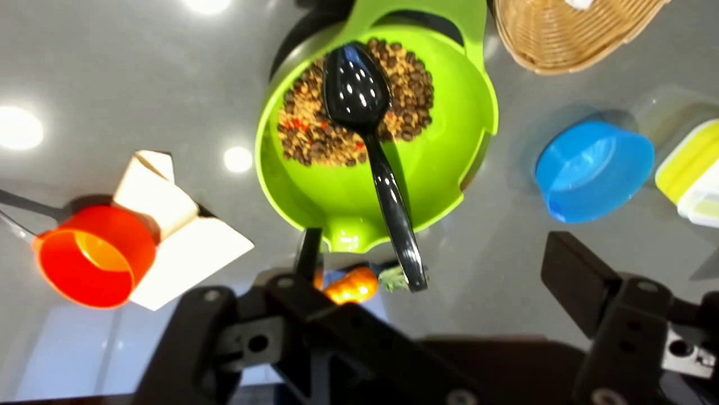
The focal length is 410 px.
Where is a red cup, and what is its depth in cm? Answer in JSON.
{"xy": [96, 253], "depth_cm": 41.9}
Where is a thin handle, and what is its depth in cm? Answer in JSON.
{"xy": [393, 208], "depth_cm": 32.4}
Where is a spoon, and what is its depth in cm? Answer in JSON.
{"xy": [355, 91], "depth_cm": 31.4}
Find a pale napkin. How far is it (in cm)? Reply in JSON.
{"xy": [200, 245], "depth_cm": 44.5}
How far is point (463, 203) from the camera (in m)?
0.49
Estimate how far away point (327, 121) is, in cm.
35.5
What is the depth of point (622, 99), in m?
0.44
